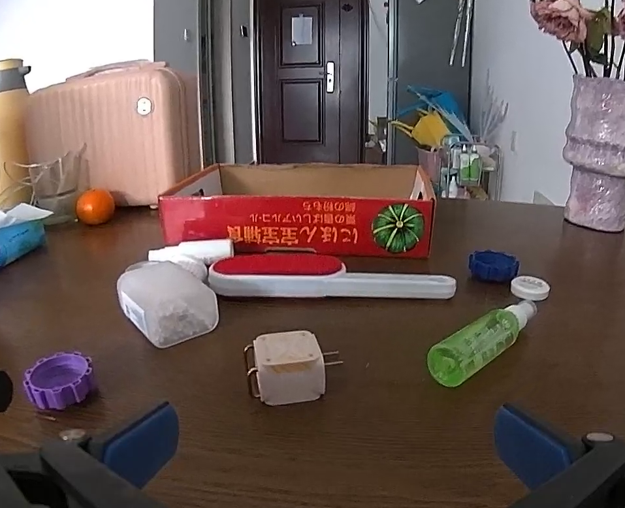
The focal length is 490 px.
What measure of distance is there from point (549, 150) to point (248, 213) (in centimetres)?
131.0

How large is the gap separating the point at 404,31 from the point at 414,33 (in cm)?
6.6

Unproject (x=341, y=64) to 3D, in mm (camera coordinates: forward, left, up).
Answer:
(4689, -273, 1927)

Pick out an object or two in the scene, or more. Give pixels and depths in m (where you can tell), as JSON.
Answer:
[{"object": "clear plastic container", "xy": [166, 303]}, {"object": "lint brush", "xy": [329, 277], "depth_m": 0.442}, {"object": "green spray bottle", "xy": [477, 345], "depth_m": 0.320}, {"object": "red cardboard box", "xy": [297, 225], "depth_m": 0.553}, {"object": "beige plug adapter", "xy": [287, 365], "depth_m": 0.297}]

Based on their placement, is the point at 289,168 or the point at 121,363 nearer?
the point at 121,363

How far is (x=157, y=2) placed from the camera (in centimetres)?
269.2

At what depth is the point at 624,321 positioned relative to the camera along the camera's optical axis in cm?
39.4

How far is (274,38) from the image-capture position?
4680mm

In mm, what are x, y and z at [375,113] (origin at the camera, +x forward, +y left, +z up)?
(4801, -631, 1441)

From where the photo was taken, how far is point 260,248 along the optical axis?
0.572 m

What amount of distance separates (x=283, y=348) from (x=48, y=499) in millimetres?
243

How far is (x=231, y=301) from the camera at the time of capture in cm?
45.3

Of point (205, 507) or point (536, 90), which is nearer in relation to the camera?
point (205, 507)

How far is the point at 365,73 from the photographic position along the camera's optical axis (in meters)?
4.681

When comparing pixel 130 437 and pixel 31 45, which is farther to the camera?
pixel 31 45

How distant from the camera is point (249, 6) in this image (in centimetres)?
447.8

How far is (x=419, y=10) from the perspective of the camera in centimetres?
286.6

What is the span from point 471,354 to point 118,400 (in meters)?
0.247
